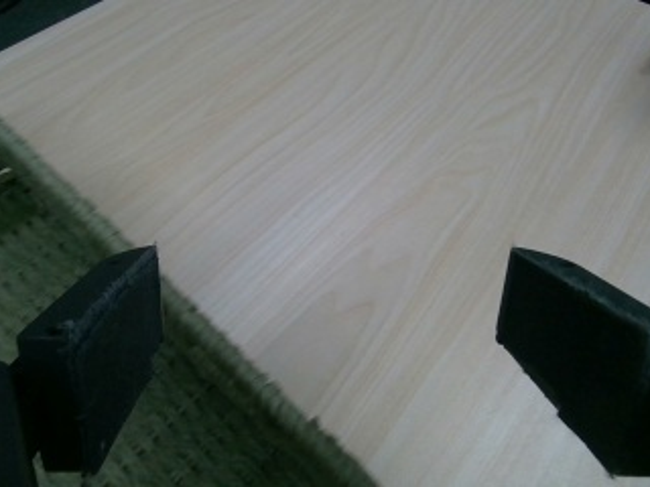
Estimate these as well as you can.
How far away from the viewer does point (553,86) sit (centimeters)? 38.4 centimeters
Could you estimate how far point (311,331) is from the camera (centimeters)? 25.1 centimeters
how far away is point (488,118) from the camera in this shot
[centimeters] 35.6 centimeters
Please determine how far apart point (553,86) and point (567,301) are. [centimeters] 36.7 centimeters
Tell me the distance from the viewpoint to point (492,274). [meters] 0.283 meters
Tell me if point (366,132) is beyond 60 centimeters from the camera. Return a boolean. False
